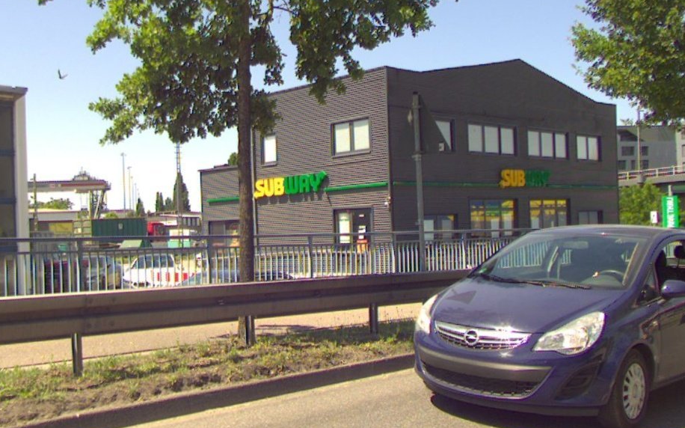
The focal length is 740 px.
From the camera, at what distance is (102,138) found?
838cm

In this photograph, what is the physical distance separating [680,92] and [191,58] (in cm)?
1118

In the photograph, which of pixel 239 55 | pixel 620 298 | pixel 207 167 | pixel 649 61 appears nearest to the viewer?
pixel 620 298

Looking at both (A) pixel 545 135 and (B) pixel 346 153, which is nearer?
(B) pixel 346 153

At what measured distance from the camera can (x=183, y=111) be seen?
26.0ft

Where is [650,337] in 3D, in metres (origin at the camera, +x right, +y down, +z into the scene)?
(2.23, 0.88, 6.06)

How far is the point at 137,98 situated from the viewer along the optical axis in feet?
27.5

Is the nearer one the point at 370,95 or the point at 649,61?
the point at 649,61

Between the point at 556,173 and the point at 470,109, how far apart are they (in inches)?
265

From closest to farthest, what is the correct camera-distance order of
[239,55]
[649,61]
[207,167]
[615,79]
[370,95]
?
[239,55] → [649,61] → [615,79] → [370,95] → [207,167]

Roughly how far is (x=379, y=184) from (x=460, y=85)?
5.67m

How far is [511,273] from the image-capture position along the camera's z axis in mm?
7300

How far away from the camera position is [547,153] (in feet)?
112

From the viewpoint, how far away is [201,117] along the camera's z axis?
8.81 metres

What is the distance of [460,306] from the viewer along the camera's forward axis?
243 inches

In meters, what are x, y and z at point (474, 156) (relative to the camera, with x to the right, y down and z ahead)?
(4.89, -2.12, 29.97)

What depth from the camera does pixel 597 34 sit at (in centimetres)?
1779

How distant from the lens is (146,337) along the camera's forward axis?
28.7ft

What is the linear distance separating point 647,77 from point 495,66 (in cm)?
1317

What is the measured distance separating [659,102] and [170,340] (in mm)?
12257

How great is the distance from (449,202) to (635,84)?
13.2 metres

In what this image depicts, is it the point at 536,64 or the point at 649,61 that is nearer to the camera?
the point at 649,61

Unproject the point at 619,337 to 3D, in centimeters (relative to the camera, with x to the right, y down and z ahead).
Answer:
(192, 85, 575)
